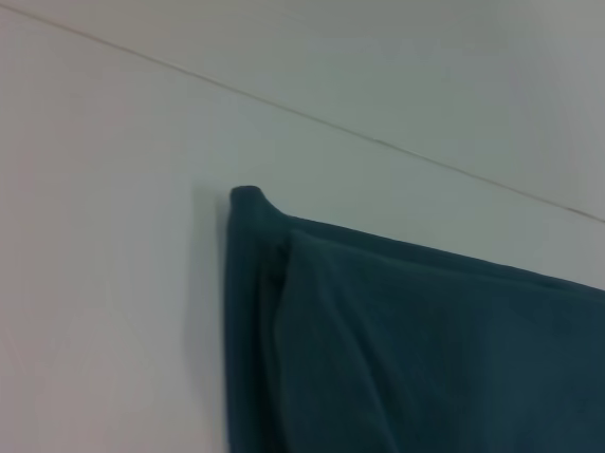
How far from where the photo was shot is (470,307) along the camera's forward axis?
0.293 meters

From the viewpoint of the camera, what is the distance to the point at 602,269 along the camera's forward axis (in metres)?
0.387

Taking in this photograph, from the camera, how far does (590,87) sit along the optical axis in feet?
1.927

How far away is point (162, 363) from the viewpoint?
0.213m

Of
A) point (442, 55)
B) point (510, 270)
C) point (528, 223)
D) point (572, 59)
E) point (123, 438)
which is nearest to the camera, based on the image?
point (123, 438)

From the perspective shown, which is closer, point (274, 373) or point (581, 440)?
point (274, 373)

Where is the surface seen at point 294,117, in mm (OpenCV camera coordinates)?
(-4, -57, 339)

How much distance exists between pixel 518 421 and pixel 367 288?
82 millimetres

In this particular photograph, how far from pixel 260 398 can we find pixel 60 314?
71 mm

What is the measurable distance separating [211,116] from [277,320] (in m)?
0.117

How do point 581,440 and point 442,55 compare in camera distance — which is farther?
point 442,55

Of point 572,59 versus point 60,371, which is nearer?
point 60,371

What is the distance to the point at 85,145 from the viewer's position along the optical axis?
10.14 inches

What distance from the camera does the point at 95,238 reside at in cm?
23.2

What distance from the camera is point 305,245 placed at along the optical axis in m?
0.260

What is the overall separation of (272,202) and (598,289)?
199 millimetres

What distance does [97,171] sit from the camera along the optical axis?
252mm

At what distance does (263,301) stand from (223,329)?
0.019 m

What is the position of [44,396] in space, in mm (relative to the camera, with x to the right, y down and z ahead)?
(-75, 50, 189)

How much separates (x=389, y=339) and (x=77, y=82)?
17.1cm

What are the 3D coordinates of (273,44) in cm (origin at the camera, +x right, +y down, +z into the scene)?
(-1.7, -10.6, 37.6)

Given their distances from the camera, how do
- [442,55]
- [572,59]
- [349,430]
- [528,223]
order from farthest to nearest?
[572,59]
[442,55]
[528,223]
[349,430]

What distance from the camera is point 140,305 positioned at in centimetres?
22.3
